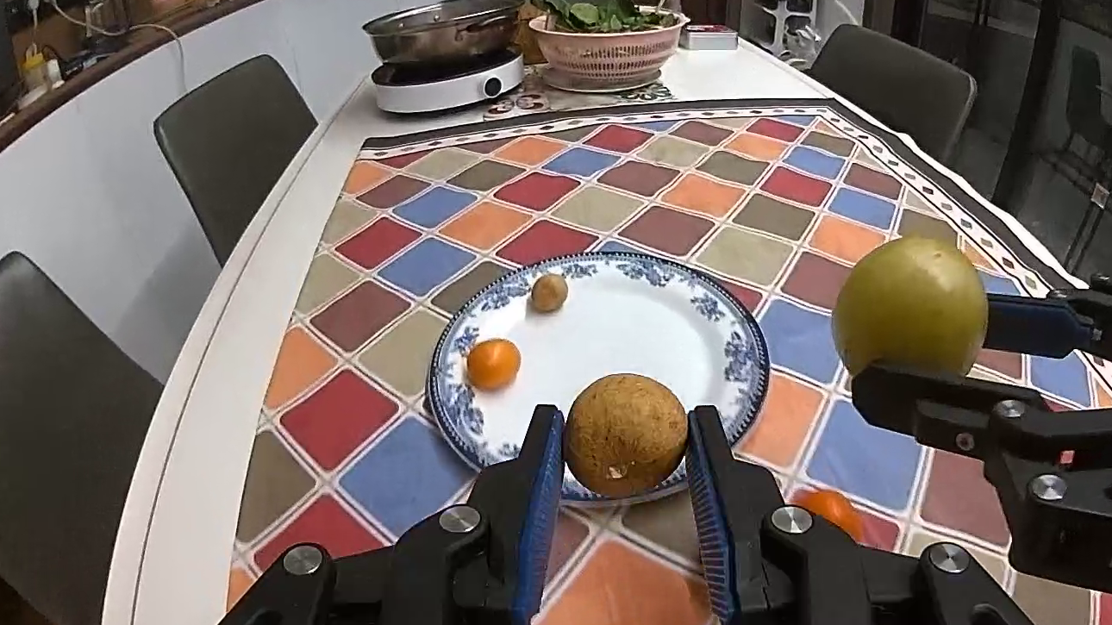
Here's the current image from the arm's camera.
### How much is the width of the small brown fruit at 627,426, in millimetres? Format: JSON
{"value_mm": 26}

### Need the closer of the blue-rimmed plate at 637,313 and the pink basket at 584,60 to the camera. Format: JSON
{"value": "blue-rimmed plate"}

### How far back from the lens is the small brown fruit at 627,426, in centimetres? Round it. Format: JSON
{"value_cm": 10}

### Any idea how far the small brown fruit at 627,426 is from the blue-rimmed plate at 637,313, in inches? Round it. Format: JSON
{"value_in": 11}

